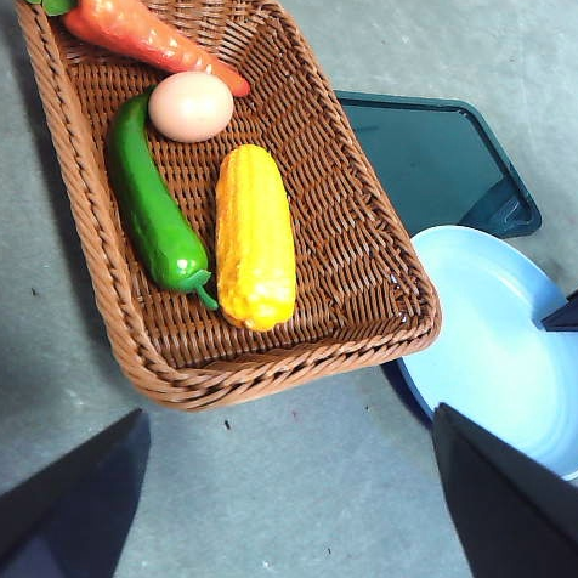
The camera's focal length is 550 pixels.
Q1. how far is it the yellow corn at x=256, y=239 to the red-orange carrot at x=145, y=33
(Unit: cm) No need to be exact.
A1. approx. 15 centimetres

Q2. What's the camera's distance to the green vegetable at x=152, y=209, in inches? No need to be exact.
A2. approx. 12 inches

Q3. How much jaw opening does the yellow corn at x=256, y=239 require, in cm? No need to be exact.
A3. approx. 5 centimetres

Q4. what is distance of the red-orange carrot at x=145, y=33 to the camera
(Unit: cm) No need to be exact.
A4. approx. 34 centimetres

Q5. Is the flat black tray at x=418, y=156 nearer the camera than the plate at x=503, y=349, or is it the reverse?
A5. the plate

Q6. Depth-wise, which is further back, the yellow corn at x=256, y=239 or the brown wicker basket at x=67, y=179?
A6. the yellow corn

